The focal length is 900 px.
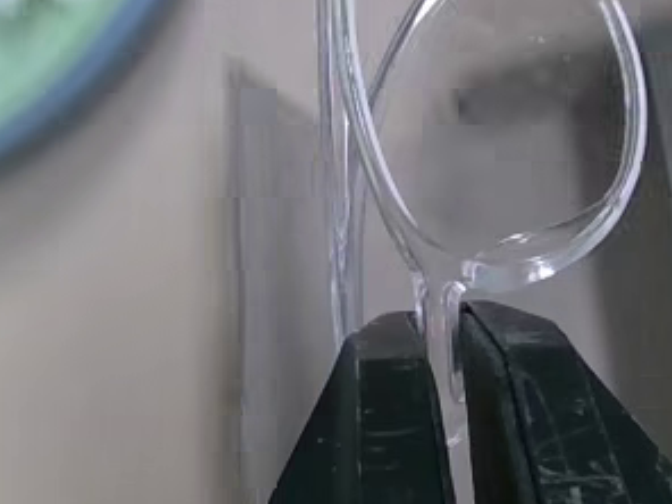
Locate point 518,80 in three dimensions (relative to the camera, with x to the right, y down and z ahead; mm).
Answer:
(40, -37, 193)

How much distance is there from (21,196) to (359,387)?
0.622 feet

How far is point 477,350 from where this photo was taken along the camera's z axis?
0.086 meters

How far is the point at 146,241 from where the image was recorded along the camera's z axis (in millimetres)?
224

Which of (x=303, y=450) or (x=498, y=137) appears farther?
(x=498, y=137)

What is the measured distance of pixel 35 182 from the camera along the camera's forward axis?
9.57 inches

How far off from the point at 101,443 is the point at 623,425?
0.554ft

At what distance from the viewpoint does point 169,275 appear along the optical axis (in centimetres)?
21.9

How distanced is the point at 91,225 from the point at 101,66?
42 mm

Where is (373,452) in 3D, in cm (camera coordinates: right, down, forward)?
(0.3, 1.6, 7.0)

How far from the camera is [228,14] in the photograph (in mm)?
232

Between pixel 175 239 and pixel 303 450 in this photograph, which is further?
pixel 175 239

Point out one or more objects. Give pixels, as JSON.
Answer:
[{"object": "glasses", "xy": [475, 66]}]

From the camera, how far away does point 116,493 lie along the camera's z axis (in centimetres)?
21.2

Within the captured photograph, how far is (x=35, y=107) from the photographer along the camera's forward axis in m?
0.233

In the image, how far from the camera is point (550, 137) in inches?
7.37
